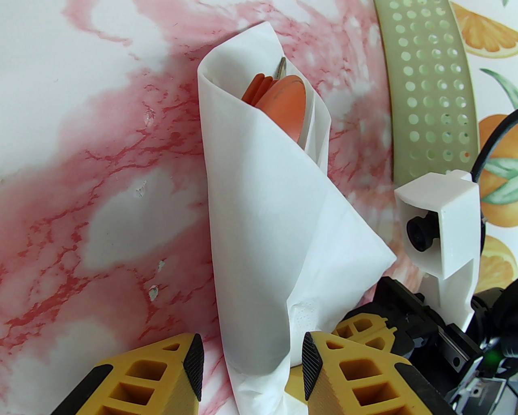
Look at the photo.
Q: Is the red-orange spoon bowl seen at 285,103 less than 6.2cm away from the gripper tips or not? Reply YES or NO.
A: NO
Q: What's the distance from my viewpoint to the paper napkin seen at 259,227? No need to be exact.
A: 7cm
Q: Report the horizontal and vertical correction that brings the gripper in line with the paper napkin seen at 259,227. No need to be exact.
A: Right: 1cm, up: 5cm
